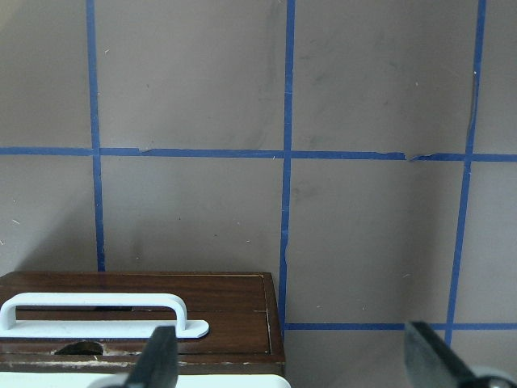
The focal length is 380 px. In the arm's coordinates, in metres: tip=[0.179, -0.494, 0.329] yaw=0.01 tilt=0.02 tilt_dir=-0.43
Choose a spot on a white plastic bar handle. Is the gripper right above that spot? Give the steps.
White plastic bar handle: at (11, 327)
Spot straight below the gripper: (267, 211)
Offset right in the picture: about -0.242 m
Offset up in the picture: about -0.080 m
Picture right, in the arm's axes = (cos(yaw), sin(yaw)) = (cos(0.01), sin(0.01)) = (1.000, 0.010)
Picture up, in the arm's axes = (-sin(yaw), cos(yaw)) = (-0.010, 1.000)
Move = offset right * picture right + offset up * picture up = -0.242 * (1.000, 0.010) + (-0.080) * (-0.010, 1.000) = (-0.241, -0.082) m
Goal = tip + move = (0.179, -0.494) + (-0.241, -0.082) = (-0.062, -0.576) m
Distance to move = sqrt((-0.241)^2 + (-0.082)^2) = 0.255 m
Lined up (within 0.02 m)? 0.255 >= 0.02, so no
